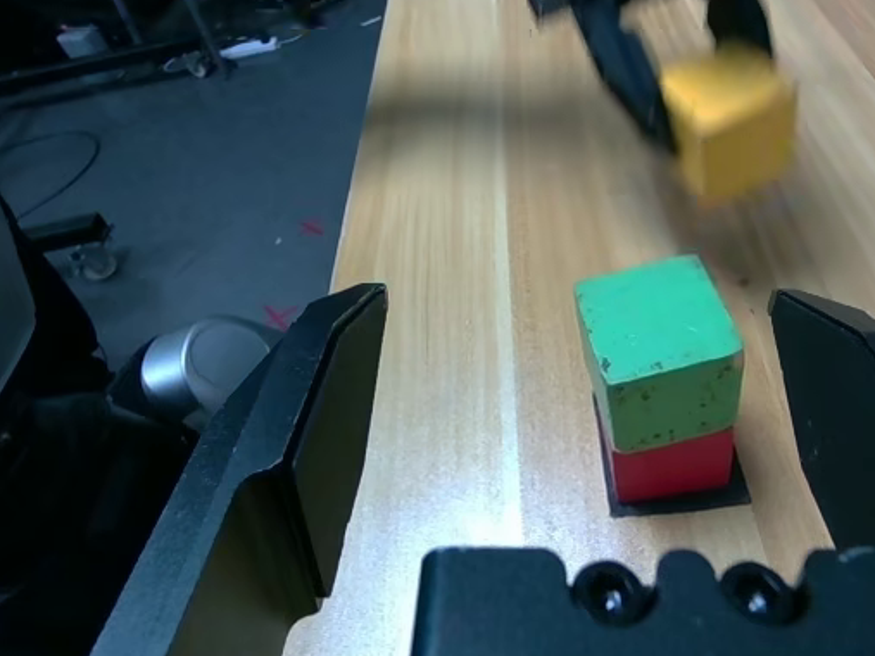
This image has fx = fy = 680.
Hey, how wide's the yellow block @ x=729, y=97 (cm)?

Around 4.4 cm, I'd say.

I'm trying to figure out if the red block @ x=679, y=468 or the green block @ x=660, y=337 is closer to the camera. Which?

I'd say the green block.

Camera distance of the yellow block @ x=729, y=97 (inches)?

Roughly 9.9 in from the viewpoint.

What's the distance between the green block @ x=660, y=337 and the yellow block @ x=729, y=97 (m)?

That's roughly 0.107 m.

